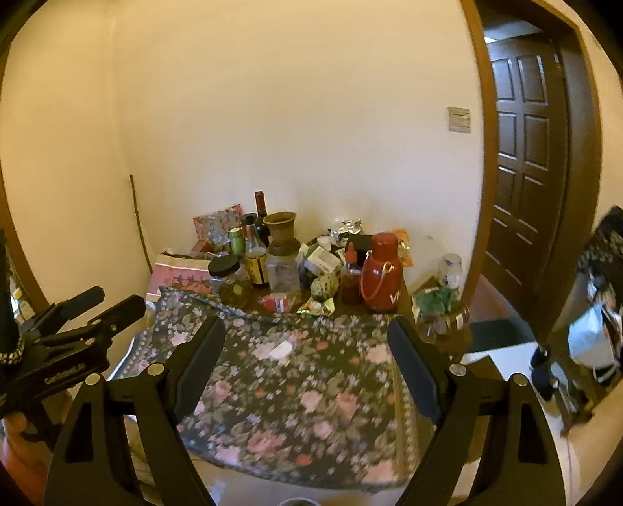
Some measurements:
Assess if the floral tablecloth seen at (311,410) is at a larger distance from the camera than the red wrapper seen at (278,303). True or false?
False

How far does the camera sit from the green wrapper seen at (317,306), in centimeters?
61.6 centimeters

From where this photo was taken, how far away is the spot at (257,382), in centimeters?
44.5 centimeters

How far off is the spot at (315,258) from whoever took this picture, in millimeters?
730 millimeters

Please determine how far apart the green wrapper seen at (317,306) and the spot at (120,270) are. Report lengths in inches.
37.1 inches

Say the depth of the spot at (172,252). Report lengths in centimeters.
76.2 centimeters

